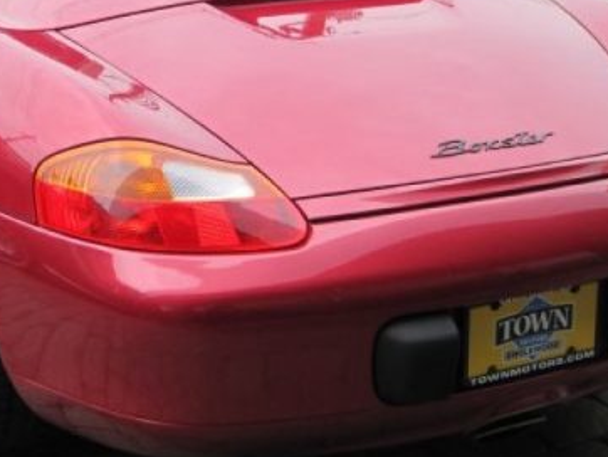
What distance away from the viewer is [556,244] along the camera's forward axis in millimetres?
2691

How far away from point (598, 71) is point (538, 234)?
23.4 inches

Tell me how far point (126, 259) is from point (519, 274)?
715mm

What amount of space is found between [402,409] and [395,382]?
0.07 m

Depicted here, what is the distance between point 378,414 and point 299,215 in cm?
39

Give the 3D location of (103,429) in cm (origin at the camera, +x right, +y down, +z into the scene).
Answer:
(-38, 38, 272)

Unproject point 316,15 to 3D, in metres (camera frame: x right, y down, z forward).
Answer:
(0.03, -0.47, 3.16)

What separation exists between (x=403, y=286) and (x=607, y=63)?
893 millimetres

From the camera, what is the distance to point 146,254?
8.38 ft

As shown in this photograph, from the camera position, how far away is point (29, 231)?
2687 millimetres

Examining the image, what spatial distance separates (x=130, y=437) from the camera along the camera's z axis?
269 cm

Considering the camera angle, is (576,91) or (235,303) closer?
(235,303)

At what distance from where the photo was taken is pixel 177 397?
8.44ft

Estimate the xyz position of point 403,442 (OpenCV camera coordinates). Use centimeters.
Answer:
(19, 40, 277)

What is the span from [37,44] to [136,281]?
736 millimetres

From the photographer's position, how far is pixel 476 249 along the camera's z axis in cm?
262

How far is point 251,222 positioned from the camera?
2.56 m

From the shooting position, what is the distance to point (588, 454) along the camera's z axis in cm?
339

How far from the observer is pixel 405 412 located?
2671 mm
